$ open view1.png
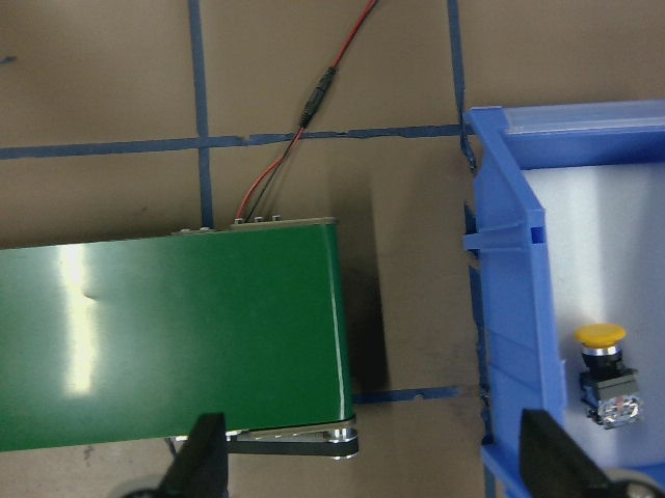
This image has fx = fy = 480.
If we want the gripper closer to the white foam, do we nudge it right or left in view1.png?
right

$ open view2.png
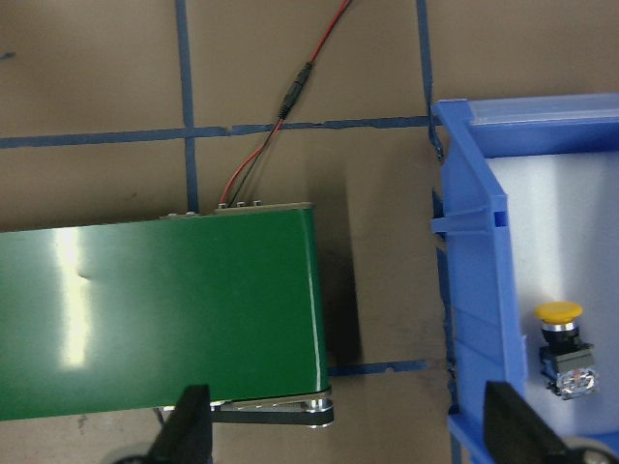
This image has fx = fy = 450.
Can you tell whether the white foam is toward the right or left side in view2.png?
right

